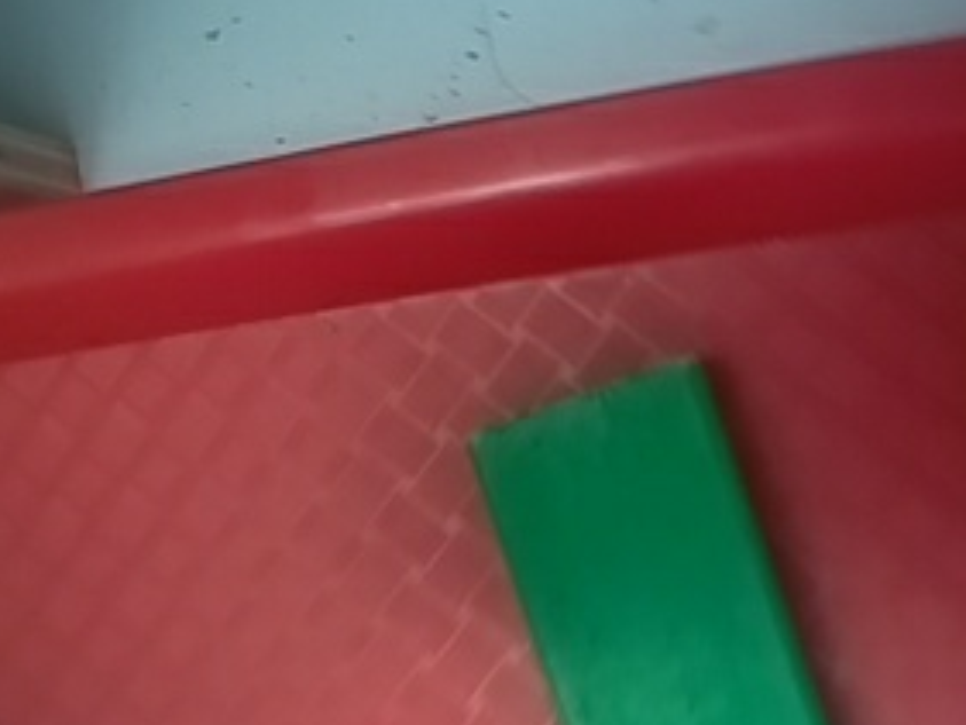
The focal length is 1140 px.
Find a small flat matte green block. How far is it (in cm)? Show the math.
Position in the image: (672, 644)
Edge pixels: (551, 690), (786, 612)
Size in pixels = √((786 - 551)² + (690 - 612)²) = 248 px
Actual size ≈ 3.0 cm
Depth = focal length · actual size / size in pixels = 1140 · 3.0 / 248 = 13.8 cm
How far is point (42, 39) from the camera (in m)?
0.166
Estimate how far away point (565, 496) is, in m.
0.139
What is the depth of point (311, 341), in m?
0.157
